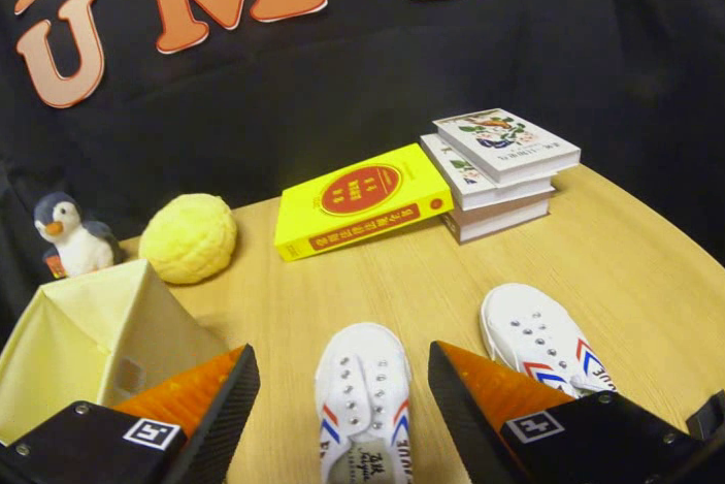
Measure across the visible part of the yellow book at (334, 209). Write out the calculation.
Physical span ≈ 26.3 cm
Edge pixels: (275, 230), (440, 173)
Span in pixels = √((440 - 275)² + (230 - 173)²) = 175 px
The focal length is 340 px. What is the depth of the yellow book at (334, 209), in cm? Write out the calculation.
Distance = focal length · physical span / span in pixels = 340 · 26.3 / 175 = 51.1 cm
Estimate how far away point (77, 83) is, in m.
0.570
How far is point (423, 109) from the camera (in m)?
0.690
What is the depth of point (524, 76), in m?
0.652
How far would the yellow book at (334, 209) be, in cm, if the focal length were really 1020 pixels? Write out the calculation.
Distance = focal length · physical span / span in pixels = 1020 · 26.3 / 175 = 153.3 cm
